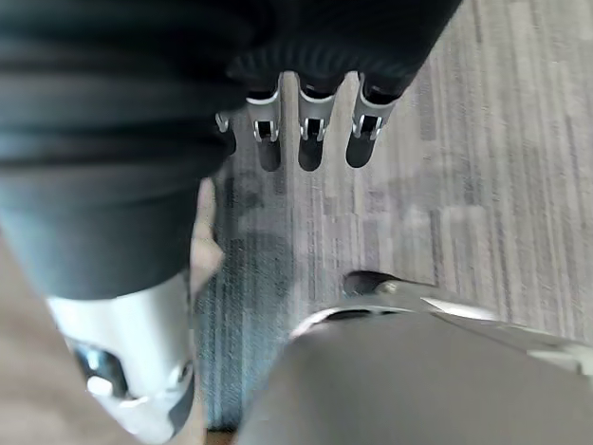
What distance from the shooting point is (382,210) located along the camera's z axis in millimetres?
565

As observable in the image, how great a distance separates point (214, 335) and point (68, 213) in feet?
2.025

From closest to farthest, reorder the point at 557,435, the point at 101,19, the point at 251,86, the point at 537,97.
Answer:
the point at 101,19 → the point at 251,86 → the point at 557,435 → the point at 537,97

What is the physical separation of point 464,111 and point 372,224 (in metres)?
0.276

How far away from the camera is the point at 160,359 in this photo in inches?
2.67

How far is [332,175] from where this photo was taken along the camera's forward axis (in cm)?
58.6

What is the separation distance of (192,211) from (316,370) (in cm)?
9.7

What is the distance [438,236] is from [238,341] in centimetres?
45.1

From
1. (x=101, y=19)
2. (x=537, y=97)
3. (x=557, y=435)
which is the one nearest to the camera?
(x=101, y=19)

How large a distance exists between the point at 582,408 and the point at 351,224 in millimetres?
472

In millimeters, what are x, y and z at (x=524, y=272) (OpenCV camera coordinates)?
(410, 91, 518)

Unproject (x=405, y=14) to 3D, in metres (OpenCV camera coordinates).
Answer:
(0.022, -0.041, 0.059)

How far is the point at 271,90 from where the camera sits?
0.115 m

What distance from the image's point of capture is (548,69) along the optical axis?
1.789 feet

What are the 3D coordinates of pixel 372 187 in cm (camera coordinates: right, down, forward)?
(15.0, -6.9, 57.2)

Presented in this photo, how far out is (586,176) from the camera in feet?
1.710

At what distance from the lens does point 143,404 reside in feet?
0.237

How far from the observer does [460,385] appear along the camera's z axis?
0.352 feet

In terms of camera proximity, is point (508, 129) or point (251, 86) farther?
point (508, 129)

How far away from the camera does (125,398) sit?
7.0cm

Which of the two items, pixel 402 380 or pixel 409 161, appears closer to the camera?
pixel 402 380

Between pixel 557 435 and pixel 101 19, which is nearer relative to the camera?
pixel 101 19

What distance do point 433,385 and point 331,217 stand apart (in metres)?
0.476
